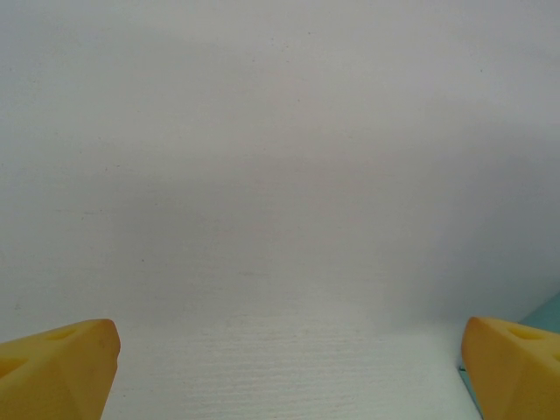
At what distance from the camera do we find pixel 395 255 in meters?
0.24

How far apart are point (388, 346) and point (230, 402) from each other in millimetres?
102

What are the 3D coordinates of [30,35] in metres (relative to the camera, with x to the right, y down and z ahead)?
(-0.151, -0.107, 0.208)

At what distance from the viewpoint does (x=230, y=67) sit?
0.24 meters

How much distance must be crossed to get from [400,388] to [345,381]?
0.04 meters

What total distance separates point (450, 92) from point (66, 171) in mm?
309

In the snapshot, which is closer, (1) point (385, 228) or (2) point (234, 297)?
(2) point (234, 297)

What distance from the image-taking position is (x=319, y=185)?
0.776ft

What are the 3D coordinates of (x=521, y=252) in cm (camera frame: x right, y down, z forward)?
(19.7, 3.4, 27.3)

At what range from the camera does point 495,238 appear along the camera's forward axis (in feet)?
0.88

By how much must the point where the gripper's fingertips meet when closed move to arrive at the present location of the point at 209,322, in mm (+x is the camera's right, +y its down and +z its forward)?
(-39, 27, 95)

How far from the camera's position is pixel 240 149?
227mm

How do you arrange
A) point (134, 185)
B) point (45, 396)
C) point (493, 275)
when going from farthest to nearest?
1. point (493, 275)
2. point (134, 185)
3. point (45, 396)

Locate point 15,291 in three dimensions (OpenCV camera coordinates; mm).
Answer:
(-129, 40, 167)

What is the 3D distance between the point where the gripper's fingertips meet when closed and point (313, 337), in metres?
0.12

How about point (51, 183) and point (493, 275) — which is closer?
point (51, 183)

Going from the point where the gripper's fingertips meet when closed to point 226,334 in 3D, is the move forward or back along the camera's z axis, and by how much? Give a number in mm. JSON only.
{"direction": "forward", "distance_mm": 96}

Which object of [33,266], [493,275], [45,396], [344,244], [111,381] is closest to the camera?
[45,396]

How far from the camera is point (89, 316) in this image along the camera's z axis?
6.79 inches

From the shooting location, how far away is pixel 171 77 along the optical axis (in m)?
0.23

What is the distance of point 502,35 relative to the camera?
1.164ft

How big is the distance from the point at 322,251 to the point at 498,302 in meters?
0.14

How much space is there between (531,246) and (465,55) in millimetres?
188

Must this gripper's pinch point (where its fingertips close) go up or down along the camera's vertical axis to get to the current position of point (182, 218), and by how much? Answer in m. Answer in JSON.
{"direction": "up", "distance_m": 0.030}

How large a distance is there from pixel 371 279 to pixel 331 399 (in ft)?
0.25

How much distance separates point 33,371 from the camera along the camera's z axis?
65mm

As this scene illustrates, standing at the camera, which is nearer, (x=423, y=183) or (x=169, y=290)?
(x=169, y=290)
